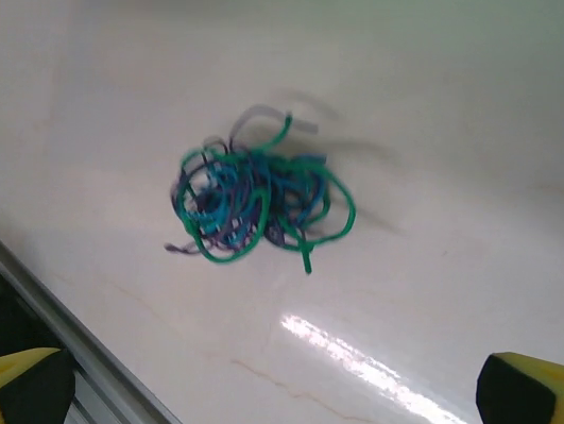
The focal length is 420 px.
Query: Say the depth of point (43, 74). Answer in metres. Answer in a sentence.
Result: Its depth is about 0.43 meters.
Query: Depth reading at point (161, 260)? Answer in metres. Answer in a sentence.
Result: I'd say 0.30 meters.
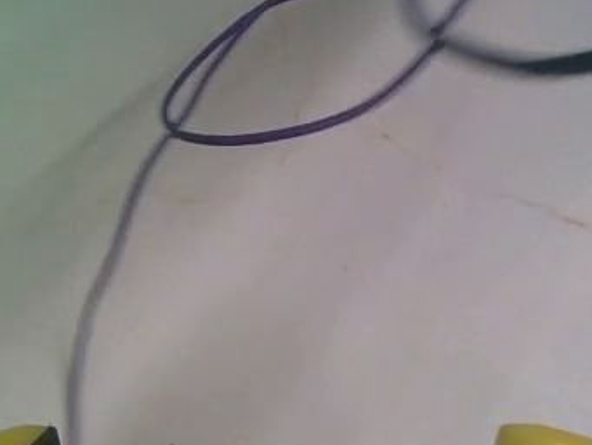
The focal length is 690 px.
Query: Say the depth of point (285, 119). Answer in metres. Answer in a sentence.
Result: Its depth is about 0.25 meters.
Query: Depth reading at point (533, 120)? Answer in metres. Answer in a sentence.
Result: I'd say 0.28 meters.
